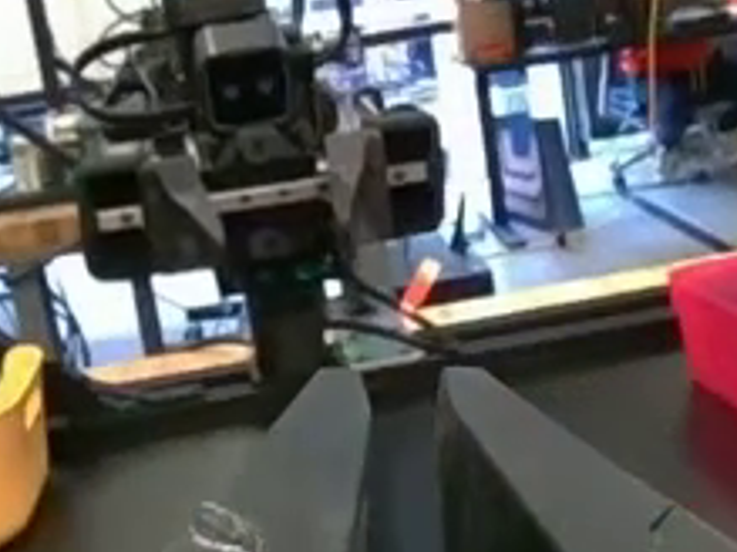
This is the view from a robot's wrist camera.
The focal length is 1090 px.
What distance separates the spot at (58, 183) from the spot at (233, 546) in m? Leave out the unit. -> 1.927
How far apart, point to point, are the spot at (617, 153) and the spot at (25, 392) in m? Leave out the unit. -> 4.263
Estimate depth: the spot at (237, 166). Answer in m. Leave out the unit. -> 0.561
Please tell me whether the spot at (25, 392) or the spot at (126, 405) is farther from the camera. -> spot at (126, 405)
which one is more distant the spot at (58, 183) or the spot at (725, 99) -> spot at (725, 99)
Tell me the distance between the camera and the spot at (233, 546). Answer in m. Leave out the unit. -> 0.070
How far would I have to move to get from the spot at (725, 99) to the spot at (126, 405) in a straight line in m? Leave out the unit. -> 4.398
Quick one: depth of the spot at (617, 153) in m? Leave out the unit. -> 4.641
